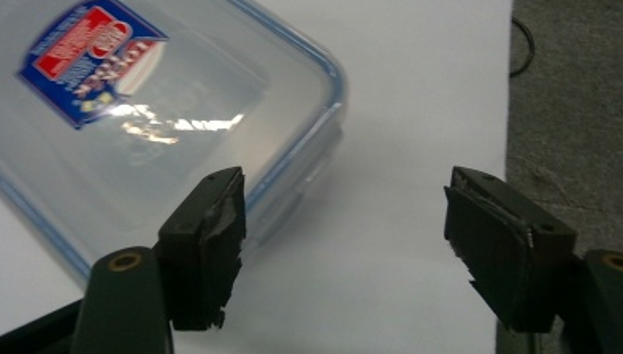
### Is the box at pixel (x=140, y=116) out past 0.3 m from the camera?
no

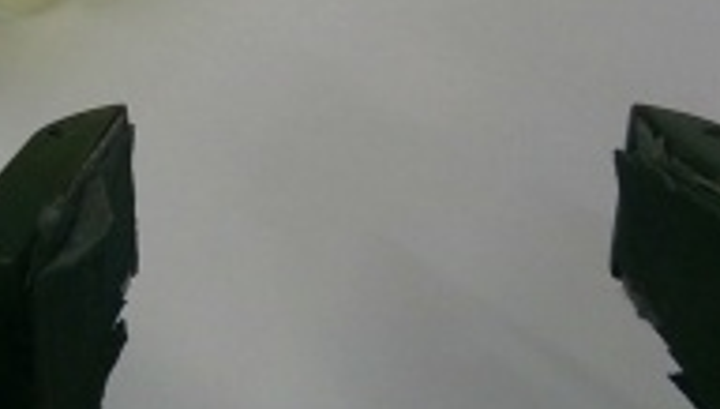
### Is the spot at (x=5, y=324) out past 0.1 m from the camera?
no

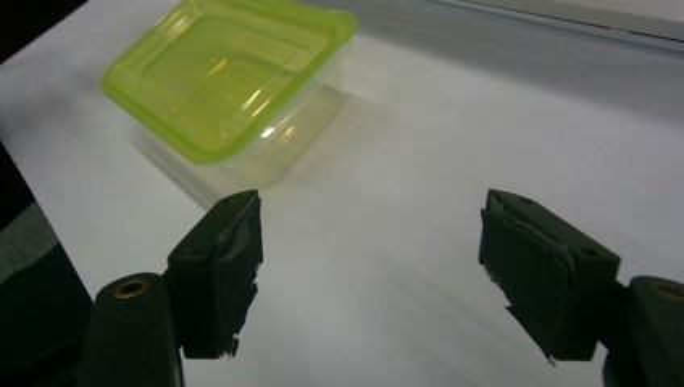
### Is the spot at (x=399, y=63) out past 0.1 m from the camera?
yes

